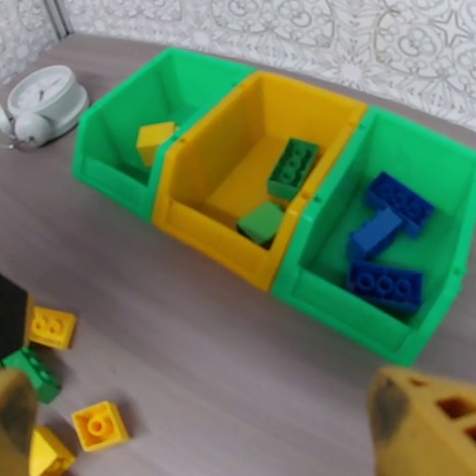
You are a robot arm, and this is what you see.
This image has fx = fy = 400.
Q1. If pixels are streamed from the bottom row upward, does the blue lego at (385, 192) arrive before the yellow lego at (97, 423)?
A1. no

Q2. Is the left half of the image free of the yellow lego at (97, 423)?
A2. no

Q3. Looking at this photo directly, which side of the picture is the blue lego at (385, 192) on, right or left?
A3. right

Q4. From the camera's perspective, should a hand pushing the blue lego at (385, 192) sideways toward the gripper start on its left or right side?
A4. right

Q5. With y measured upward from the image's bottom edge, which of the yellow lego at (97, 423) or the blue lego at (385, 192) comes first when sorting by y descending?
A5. the blue lego

